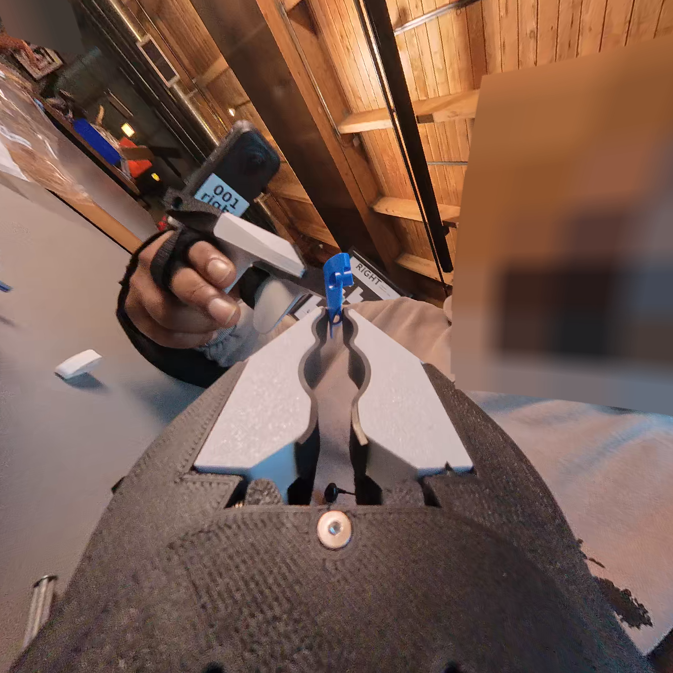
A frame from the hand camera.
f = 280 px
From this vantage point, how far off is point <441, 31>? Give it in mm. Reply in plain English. The z-distance from the camera to point <441, 31> is 2341 millimeters.
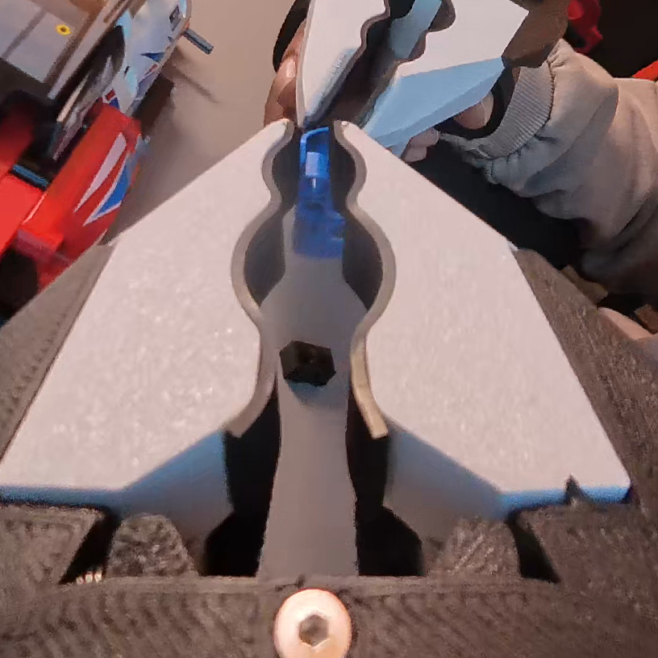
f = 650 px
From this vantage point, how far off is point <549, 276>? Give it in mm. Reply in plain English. The z-distance from the camera to point <549, 276> is 92 millimeters.
